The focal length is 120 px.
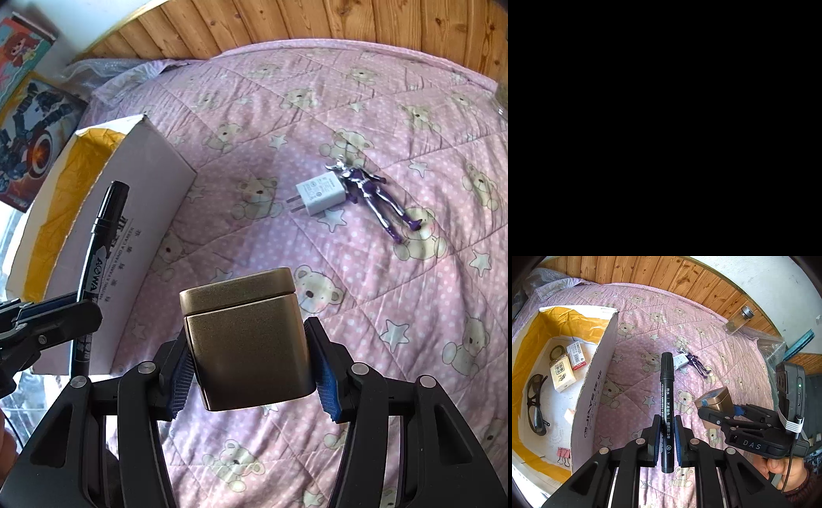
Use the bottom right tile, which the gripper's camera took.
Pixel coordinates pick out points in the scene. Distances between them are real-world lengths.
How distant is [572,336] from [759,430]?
407mm

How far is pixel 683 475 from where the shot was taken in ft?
0.742

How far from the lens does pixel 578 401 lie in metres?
0.102

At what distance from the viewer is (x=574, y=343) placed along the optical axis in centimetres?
21.3

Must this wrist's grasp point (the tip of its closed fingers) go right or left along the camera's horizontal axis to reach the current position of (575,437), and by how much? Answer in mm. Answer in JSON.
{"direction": "left", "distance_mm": 102}

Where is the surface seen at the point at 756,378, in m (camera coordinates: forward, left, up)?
(0.486, -0.455, 0.044)

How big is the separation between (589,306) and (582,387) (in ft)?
0.521

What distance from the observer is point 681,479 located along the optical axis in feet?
0.725

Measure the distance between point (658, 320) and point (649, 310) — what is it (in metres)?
0.062

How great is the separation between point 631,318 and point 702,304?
15.39 inches

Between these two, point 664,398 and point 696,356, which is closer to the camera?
point 664,398

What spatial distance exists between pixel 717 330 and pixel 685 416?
436 mm

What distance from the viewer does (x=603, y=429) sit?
204mm

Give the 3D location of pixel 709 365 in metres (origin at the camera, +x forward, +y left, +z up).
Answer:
(0.365, -0.137, 0.070)

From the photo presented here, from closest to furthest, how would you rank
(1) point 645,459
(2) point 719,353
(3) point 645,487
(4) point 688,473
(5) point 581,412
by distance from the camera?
(1) point 645,459 → (5) point 581,412 → (3) point 645,487 → (4) point 688,473 → (2) point 719,353

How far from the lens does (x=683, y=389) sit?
0.985 feet

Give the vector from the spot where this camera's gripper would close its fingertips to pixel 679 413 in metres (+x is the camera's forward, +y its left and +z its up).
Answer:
(0.142, -0.028, -0.026)

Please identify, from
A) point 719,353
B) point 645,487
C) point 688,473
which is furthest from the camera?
point 719,353

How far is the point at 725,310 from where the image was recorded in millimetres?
487

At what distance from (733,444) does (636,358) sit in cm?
26.6

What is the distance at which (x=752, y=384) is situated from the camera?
0.449 meters

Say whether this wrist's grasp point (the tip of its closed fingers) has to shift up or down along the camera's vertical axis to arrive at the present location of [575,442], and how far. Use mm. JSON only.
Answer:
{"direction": "down", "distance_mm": 26}

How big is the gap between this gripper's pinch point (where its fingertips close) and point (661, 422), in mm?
15

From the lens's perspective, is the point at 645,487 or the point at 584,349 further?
the point at 584,349

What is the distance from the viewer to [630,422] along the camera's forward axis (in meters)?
0.229

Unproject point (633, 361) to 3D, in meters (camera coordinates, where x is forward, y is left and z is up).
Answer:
(0.274, 0.081, 0.062)
